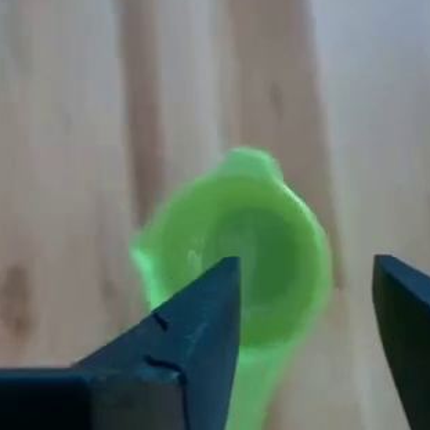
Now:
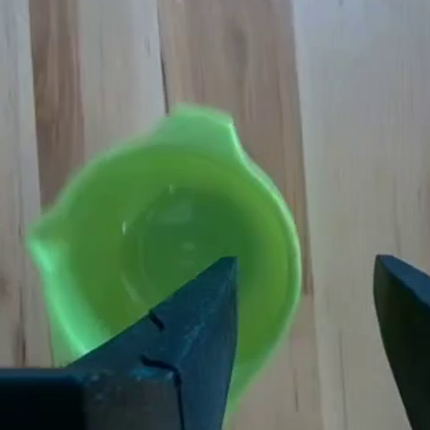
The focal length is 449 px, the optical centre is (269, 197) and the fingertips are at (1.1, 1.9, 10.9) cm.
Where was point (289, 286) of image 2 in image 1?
[314, 283]
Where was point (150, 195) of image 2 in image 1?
[216, 215]
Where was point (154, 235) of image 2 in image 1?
[224, 245]
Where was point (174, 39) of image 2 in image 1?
[229, 101]
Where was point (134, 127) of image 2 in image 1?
[202, 167]
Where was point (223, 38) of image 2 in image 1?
[264, 97]
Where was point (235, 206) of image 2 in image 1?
[278, 220]
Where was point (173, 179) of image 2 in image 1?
[231, 202]
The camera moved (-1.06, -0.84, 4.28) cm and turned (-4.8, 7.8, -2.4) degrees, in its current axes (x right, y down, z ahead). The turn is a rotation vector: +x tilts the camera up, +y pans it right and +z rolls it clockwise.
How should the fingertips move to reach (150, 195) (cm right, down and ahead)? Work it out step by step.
Match in image 1: (216, 215)
Lens distortion: small
Corrected for the turn = (216, 215) rotated by (4.8, -7.8, 2.4) degrees = (153, 174)
Disparity in y = 174 − 195 = -21 px
Pixels from centre = 174 − 197 = -23 px
Depth = (focal length × move down − pixels from centre × move ahead) ÷ disparity = (449 × (-0.84) − (-23) × 4.28) ÷ (-21) = (-377.16 − (-98.44)) ÷ (-21) = -278.72 ÷ (-21) = 13.3 cm
Right of the camera = (x − centre x) × depth ÷ focal length = (150 − 269) × 13.3 ÷ 449 = -3.5 cm
Down from the camera = (y − centre y) × depth ÷ focal length = (195 − 197) × 13.3 ÷ 449 = -0.1 cm
Offset = (right, down, depth) − fingertips = (-3.5, -0.1, 13.3) − (1.1, 1.9, 10.9) = (-4.6, -2.0, 2.4) cm
Between the fingers? no
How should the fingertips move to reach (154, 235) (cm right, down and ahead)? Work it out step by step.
Match in image 1: (224, 245)
Lens distortion: small
Corrected for the turn = (224, 245) rotated by (4.8, -7.8, 2.4) degrees = (160, 205)
Disparity in y = 205 − 235 = -30 px
Pixels from centre = 205 − 197 = 8 px
Depth = (focal length × move down − pixels from centre × move ahead) ÷ disparity = (449 × (-0.84) − 8 × 4.28) ÷ (-30) = (-377.16 − 34.24) ÷ (-30) = -411.4 ÷ (-30) = 13.7 cm
Right of the camera = (x − centre x) × depth ÷ focal length = (154 − 269) × 13.7 ÷ 449 = -3.5 cm
Down from the camera = (y − centre y) × depth ÷ focal length = (235 − 197) × 13.7 ÷ 449 = 1.2 cm
Offset = (right, down, depth) − fingertips = (-3.5, 1.2, 13.7) − (1.1, 1.9, 10.9) = (-4.6, -0.7, 2.8) cm
Between the fingers? no
